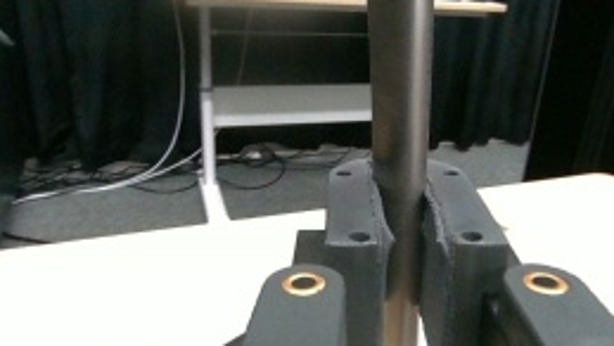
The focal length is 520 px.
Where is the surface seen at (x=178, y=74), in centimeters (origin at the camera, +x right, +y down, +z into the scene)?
(-46.3, -35.9, 192.0)

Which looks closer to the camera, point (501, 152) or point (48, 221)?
point (48, 221)

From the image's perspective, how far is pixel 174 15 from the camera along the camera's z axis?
1841mm

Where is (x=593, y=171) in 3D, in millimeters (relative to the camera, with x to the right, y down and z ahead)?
(825, -3, 1420)

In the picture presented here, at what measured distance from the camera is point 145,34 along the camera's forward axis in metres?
1.844

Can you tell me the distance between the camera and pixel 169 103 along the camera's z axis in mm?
1956

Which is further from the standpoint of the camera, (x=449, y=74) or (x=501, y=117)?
(x=501, y=117)

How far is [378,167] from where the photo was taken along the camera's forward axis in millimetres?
95

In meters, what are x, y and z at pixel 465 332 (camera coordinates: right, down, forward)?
(0.025, 0.025, 0.079)

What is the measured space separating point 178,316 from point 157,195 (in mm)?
1535

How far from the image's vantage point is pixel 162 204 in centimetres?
178.6

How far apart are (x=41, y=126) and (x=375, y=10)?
6.742 ft

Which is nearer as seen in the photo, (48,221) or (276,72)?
(48,221)

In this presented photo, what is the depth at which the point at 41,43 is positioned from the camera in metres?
1.808

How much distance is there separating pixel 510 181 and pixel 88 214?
5.446ft

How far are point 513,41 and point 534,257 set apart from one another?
212.5 cm

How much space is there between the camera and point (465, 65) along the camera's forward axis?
2.312 meters

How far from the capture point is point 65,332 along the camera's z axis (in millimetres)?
351

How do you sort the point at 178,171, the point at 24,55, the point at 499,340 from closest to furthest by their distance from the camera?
1. the point at 499,340
2. the point at 24,55
3. the point at 178,171

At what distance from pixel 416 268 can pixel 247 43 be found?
6.262 feet

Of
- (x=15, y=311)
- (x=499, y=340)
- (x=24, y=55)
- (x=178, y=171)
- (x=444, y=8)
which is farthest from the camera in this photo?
(x=178, y=171)

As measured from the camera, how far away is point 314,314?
65mm

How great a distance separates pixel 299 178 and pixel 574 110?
1.006 m
